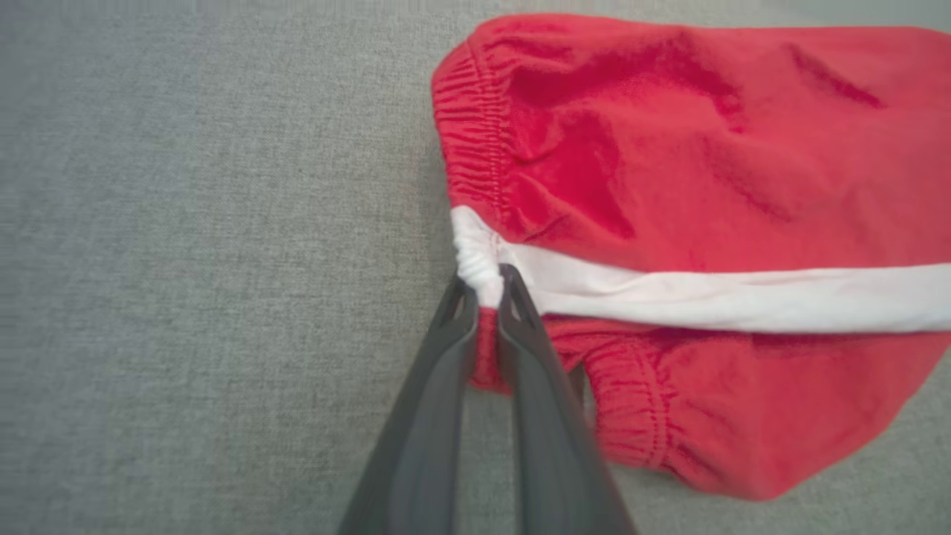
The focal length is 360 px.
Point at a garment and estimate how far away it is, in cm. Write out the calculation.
Pixel: (698, 169)
Edge pixels: (691, 27), (691, 485)
Apparent size = 485 - 27 = 458 px
True size: about 14.0 cm
Distance from the camera = focal length * true size / apparent size = 360 * 14.0 / 458 = 11.0 cm
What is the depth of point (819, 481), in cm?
11.4
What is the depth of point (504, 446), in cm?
10.3
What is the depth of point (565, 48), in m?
0.107
